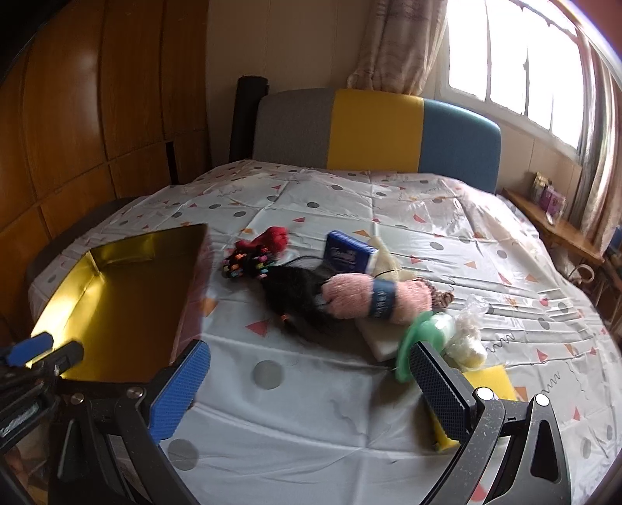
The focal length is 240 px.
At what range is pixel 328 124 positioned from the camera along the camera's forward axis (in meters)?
0.873

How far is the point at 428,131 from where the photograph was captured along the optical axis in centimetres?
75.4

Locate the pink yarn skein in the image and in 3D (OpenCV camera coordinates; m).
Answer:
[373,297], at (0.066, 0.027, 0.240)

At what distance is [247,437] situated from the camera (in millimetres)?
162

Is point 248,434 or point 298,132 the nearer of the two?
point 248,434

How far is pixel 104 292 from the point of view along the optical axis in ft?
0.967

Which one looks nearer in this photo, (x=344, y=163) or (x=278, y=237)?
(x=278, y=237)

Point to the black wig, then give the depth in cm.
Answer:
(299, 299), 26.7 cm

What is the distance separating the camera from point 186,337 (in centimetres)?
19.5

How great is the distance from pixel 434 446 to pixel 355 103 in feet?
3.550

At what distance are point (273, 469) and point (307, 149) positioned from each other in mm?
1056

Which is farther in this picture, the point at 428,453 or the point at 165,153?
the point at 165,153

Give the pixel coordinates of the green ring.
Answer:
[405, 348]

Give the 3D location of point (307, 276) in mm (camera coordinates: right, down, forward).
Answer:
(-2, 6, 282)

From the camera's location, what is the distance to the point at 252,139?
1.058 metres

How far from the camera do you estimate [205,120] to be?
1.216 meters

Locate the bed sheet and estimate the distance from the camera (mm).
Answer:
(350,419), 183 mm

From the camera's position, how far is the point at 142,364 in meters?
0.207

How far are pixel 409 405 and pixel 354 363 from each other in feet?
0.241

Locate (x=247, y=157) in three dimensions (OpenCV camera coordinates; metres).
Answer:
(-0.314, -0.576, 1.093)

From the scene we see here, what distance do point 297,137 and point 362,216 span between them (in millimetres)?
639
